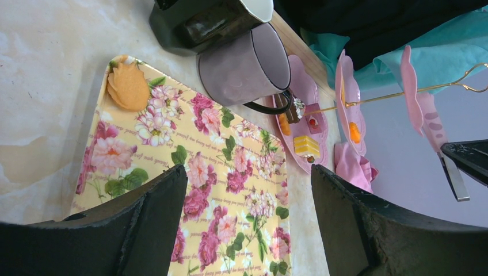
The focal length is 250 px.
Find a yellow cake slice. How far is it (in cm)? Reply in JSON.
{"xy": [307, 149], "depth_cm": 46.7}
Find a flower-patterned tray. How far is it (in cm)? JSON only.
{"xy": [232, 241], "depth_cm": 28.7}
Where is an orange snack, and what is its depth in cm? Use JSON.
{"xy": [356, 133], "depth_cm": 44.6}
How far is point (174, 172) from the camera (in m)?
0.127
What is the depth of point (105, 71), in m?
0.196
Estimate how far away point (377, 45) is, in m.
0.577
